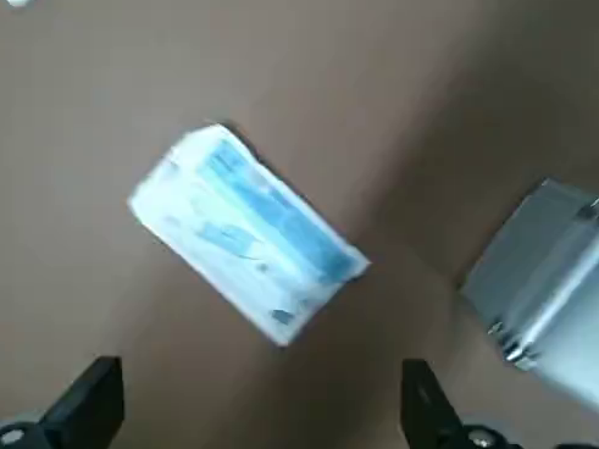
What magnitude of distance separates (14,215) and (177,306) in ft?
0.70

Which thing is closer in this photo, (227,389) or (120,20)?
(120,20)

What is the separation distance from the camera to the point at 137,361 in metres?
0.57

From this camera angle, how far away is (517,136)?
1.634 feet

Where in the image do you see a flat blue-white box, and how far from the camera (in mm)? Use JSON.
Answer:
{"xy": [245, 233], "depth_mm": 515}

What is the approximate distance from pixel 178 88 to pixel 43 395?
1.366ft

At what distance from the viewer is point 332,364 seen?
56.6 cm

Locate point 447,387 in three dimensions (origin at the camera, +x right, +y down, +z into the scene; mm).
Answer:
(176, 194, 570)

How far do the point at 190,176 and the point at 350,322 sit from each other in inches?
9.68

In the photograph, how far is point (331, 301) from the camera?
1.794 feet

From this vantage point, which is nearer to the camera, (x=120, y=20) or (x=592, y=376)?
(x=592, y=376)

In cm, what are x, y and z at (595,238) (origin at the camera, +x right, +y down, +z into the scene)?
(23.3, 1.1, 37.5)

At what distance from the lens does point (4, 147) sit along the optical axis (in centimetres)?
51.2

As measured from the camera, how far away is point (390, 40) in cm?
47.7

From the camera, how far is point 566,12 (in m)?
0.47

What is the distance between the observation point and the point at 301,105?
0.49 metres

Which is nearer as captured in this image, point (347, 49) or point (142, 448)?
point (347, 49)

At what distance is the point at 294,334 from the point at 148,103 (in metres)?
0.31
